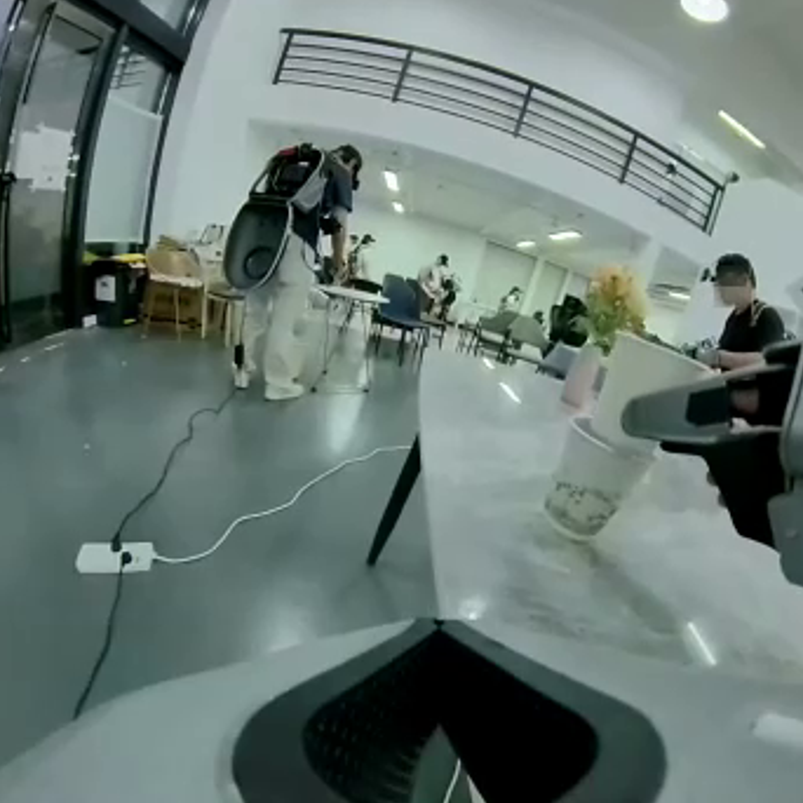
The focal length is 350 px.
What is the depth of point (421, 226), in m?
5.083
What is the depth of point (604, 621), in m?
0.206
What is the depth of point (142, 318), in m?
2.565
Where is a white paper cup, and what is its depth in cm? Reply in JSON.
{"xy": [597, 475], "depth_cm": 25.3}
